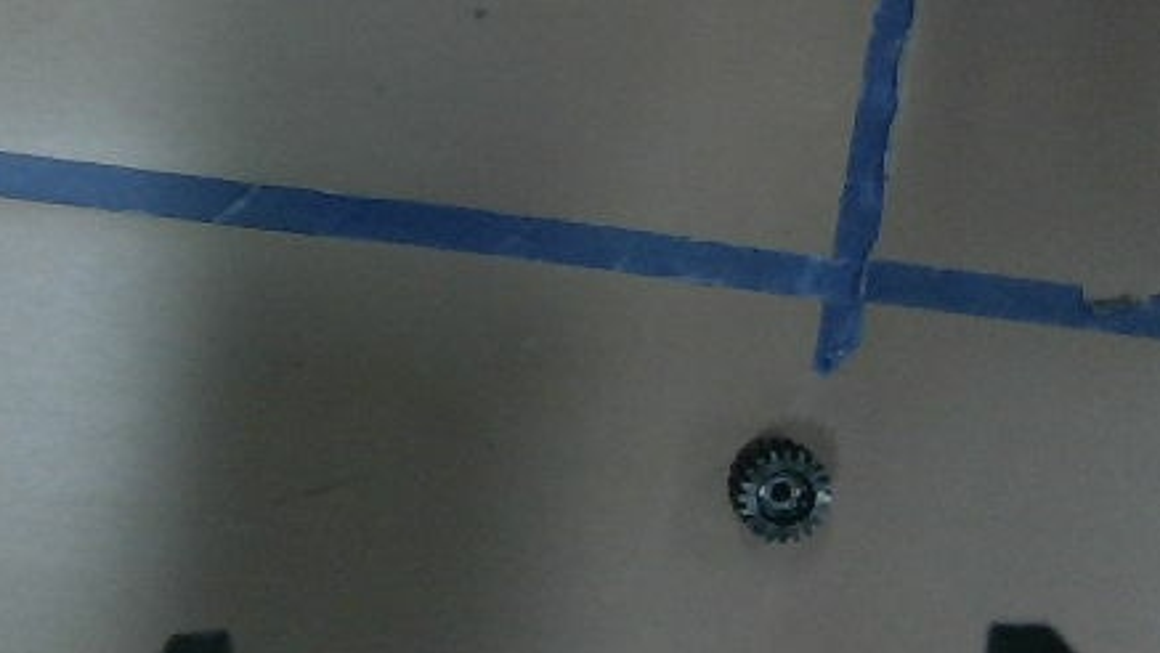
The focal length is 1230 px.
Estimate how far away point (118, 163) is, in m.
0.28
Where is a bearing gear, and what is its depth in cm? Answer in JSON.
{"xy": [779, 481], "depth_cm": 28.2}
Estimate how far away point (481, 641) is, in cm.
28.7
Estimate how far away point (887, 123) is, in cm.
28.0
